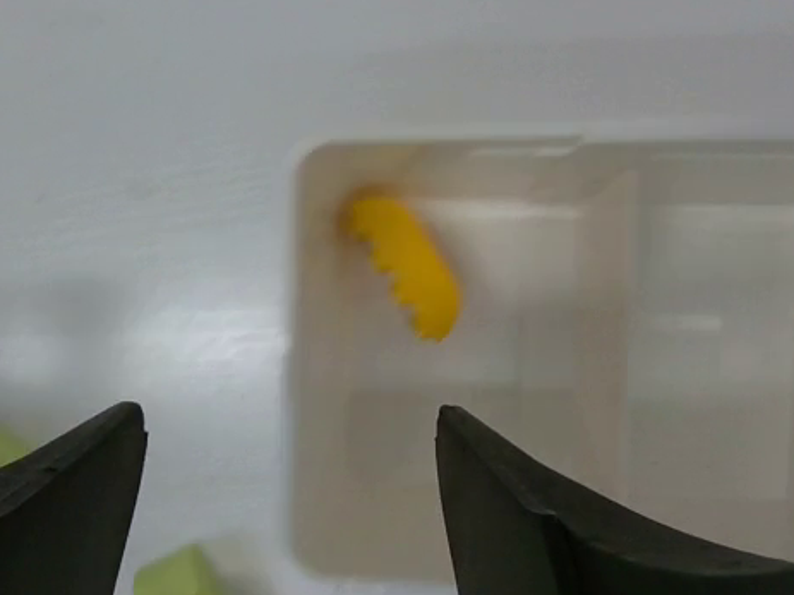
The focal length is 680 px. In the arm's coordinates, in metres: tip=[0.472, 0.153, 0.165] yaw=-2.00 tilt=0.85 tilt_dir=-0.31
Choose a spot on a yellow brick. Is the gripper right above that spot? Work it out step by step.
Yellow brick: at (403, 263)
Where the gripper would land: (349, 368)
Error right in the picture ≈ 0.023 m
Error up in the picture ≈ 0.043 m
Picture right, in the arm's axes = (cos(yaw), sin(yaw)) = (cos(-2.00), sin(-2.00)) = (-0.416, -0.909)
Picture up, in the arm's axes = (-sin(yaw), cos(yaw)) = (0.909, -0.416)
Move = error right · picture right + error up · picture up = 0.023 · (-0.416, -0.909) + 0.043 · (0.909, -0.416) = (0.030, -0.039) m
New position = tip + move = (0.472, 0.153) + (0.030, -0.039) = (0.502, 0.114) m
Distance to move = √(0.030² + (-0.039)²) = 0.049 m
Lined up (within 0.02 m)? 0.049 ≥ 0.02, so no
